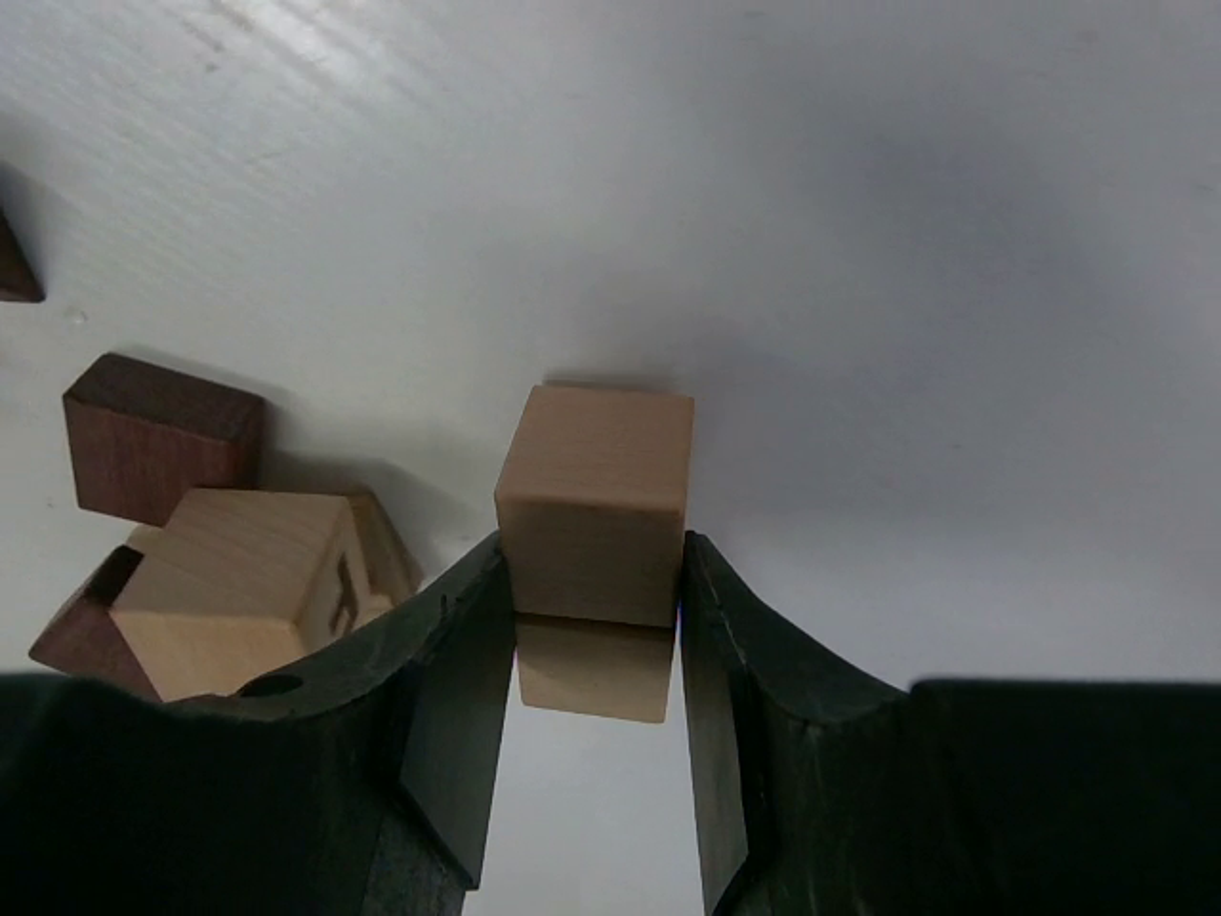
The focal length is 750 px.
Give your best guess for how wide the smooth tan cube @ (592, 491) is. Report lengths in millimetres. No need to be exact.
30 millimeters
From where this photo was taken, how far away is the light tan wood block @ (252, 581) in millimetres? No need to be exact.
125 millimeters
